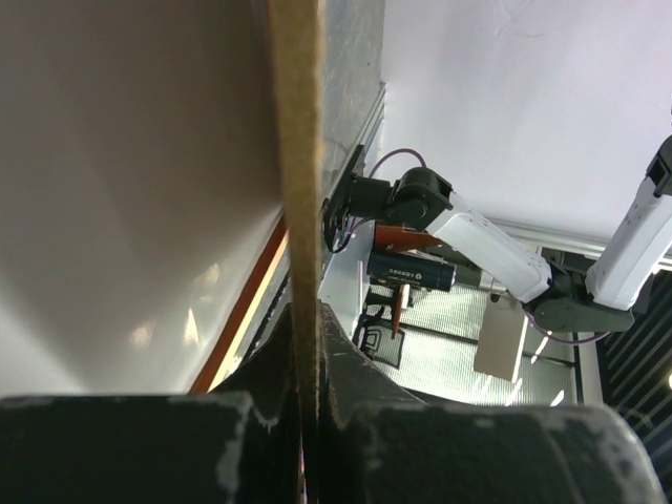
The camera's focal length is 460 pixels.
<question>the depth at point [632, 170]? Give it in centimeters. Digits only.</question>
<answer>86.7</answer>
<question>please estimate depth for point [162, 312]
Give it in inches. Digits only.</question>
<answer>10.6</answer>
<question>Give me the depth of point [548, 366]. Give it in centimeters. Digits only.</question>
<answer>423.0</answer>
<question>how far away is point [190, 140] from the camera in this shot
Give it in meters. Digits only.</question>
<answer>0.263</answer>
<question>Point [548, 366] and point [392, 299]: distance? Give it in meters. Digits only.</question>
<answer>1.603</answer>
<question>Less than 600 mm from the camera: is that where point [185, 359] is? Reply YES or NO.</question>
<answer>YES</answer>
